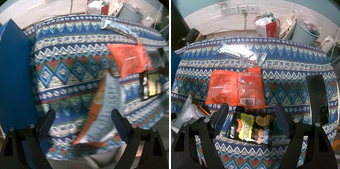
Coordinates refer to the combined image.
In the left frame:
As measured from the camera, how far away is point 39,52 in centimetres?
16.5

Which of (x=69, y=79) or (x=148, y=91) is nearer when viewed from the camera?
(x=69, y=79)

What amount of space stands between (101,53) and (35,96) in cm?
19.0

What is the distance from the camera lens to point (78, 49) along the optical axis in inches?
7.23

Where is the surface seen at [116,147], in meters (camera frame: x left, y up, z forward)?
(-0.095, -0.184, 0.166)

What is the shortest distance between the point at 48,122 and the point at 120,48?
220 mm

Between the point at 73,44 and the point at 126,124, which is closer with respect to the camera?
the point at 126,124

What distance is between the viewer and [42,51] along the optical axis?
16.5cm

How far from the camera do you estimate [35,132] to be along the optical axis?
0.188ft

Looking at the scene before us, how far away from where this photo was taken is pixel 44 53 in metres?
0.166

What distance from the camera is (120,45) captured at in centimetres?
18.0

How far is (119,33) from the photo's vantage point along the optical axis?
20.9cm

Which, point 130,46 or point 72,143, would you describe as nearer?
point 72,143

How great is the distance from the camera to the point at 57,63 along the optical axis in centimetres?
16.9

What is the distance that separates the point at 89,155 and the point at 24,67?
27.4 cm

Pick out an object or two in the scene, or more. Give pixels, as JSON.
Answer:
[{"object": "bag", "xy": [109, 101]}, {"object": "box", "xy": [13, 78]}]

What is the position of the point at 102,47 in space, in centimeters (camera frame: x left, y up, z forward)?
(-4.9, 9.9, 19.3)

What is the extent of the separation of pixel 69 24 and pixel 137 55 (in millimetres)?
217
